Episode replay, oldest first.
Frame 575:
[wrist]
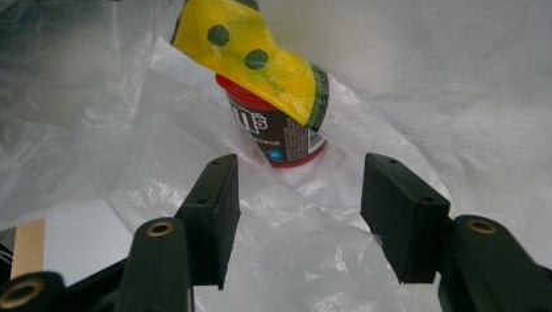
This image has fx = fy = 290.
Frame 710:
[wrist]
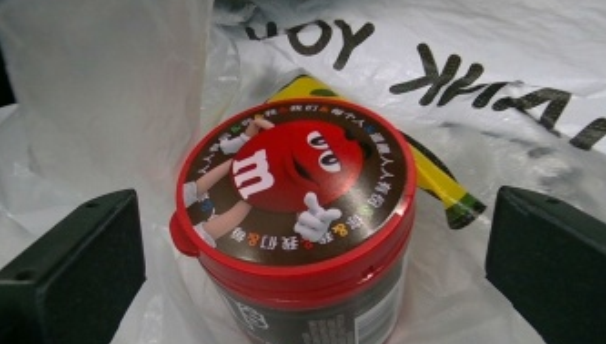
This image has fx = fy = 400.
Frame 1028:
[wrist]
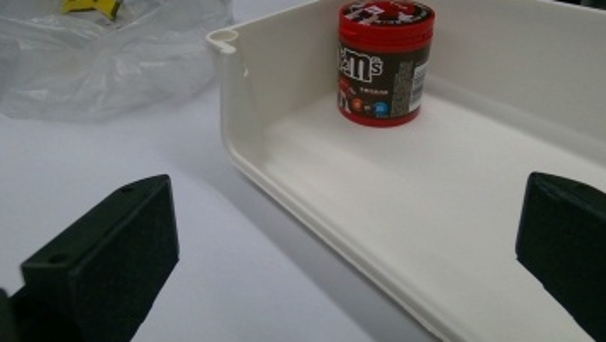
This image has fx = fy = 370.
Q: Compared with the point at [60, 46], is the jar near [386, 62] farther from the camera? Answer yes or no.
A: no
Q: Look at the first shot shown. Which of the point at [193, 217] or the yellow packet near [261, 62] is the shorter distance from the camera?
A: point at [193, 217]
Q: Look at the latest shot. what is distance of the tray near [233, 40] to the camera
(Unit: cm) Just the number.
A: 21.8
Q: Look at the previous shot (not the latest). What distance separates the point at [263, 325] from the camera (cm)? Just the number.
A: 10.8
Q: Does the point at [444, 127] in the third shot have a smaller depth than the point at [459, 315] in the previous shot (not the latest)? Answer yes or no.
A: no
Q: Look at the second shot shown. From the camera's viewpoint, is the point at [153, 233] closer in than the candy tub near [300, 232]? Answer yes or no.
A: no
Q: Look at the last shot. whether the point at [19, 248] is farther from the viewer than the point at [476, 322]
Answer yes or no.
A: yes
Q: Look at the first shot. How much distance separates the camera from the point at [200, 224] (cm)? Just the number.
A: 7.0
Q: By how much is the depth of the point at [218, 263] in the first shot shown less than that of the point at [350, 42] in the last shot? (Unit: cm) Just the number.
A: 17.4
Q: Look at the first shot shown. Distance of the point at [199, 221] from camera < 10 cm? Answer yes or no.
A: yes
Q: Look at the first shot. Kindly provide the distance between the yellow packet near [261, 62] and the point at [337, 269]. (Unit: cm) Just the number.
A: 11.5
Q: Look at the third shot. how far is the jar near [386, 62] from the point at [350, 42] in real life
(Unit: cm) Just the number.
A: 2.8
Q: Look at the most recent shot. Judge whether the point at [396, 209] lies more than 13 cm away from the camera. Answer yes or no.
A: yes
